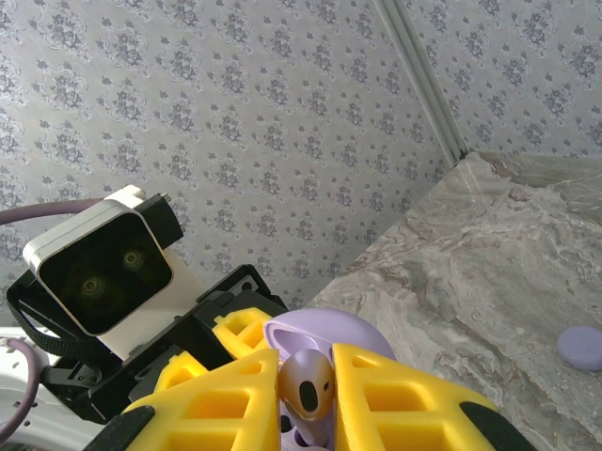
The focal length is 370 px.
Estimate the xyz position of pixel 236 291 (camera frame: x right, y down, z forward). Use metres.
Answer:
(-0.035, 0.035, 0.196)

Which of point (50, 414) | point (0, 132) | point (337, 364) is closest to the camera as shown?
point (337, 364)

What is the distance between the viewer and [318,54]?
2.352 feet

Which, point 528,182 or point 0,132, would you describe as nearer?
point 0,132

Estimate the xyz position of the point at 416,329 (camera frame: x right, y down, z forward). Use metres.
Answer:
(0.172, 0.156, 0.552)

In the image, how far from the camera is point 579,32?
0.522 m

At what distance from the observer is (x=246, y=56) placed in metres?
0.665

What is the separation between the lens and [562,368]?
0.401 m

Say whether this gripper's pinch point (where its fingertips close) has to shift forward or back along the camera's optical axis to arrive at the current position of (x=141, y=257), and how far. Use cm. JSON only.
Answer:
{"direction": "forward", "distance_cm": 6.3}

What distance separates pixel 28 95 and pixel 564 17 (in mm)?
800

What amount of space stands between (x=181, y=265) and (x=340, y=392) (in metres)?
0.134

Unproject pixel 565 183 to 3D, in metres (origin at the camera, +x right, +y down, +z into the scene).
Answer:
(0.438, -0.070, 0.604)

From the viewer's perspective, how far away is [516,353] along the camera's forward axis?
441 mm

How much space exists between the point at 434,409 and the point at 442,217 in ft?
2.298

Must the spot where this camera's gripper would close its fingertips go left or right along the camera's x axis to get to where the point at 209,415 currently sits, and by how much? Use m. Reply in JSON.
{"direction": "left", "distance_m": 0.020}

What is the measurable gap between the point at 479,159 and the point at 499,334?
45.5 centimetres

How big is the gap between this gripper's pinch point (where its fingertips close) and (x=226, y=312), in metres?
0.079

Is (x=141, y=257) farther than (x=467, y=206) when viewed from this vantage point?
No

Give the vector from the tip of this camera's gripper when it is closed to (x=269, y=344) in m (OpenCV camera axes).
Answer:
(-0.012, 0.004, 0.028)

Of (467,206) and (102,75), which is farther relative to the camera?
(467,206)

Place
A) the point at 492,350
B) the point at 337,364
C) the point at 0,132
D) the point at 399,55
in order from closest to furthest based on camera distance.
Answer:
the point at 337,364
the point at 492,350
the point at 0,132
the point at 399,55

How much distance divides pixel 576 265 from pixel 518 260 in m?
0.071

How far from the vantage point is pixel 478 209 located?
0.675 metres

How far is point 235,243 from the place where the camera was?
0.735 metres

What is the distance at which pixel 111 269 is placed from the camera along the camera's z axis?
0.485 ft

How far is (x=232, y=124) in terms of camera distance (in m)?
0.682

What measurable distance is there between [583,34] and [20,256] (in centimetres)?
92.4
